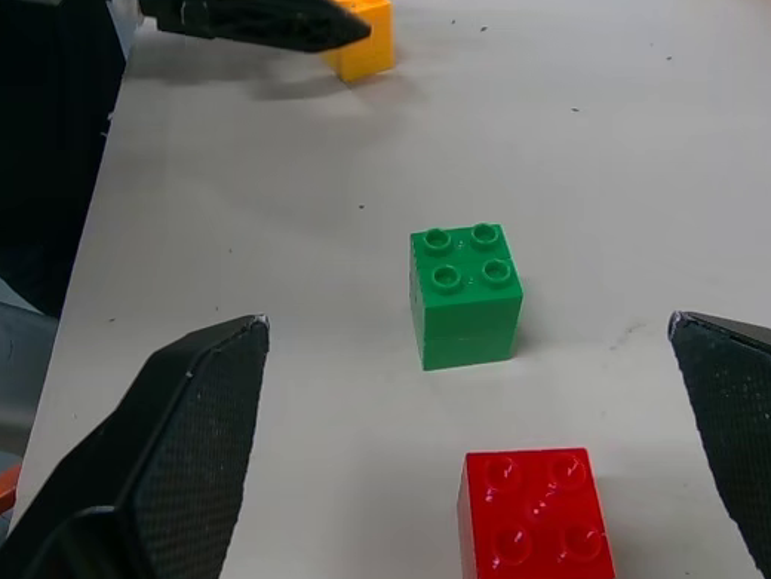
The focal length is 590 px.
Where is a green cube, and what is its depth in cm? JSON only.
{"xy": [464, 293], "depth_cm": 17.6}
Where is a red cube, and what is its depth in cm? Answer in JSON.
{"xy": [534, 529], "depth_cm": 13.0}
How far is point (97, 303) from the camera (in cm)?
20.9
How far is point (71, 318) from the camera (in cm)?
20.4
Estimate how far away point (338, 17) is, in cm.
26.1
